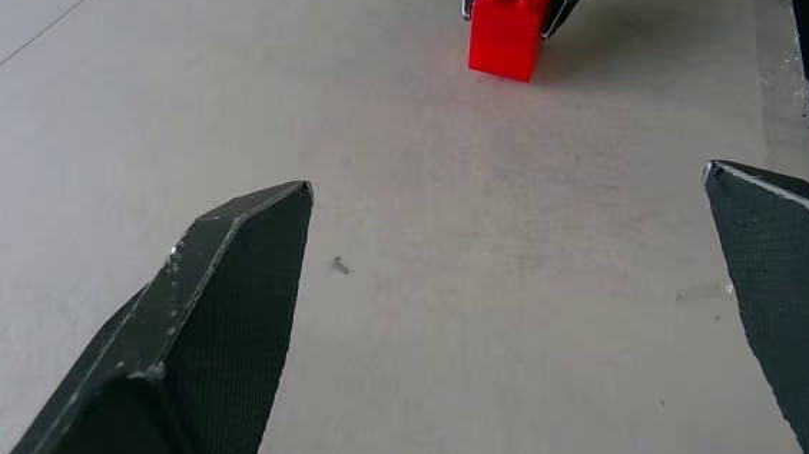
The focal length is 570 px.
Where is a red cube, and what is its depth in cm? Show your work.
Pixel: (510, 5)
Edge pixels: (472, 15), (540, 30)
Span in pixels = sqrt((540 - 472)^2 + (30 - 15)^2) = 70 px
Physical span: about 3.2 cm
Depth = focal length * physical span / span in pixels = 570 * 3.2 / 70 = 26.1 cm
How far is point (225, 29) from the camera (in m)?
0.293
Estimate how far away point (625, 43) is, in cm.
29.0
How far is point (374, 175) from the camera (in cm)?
23.1
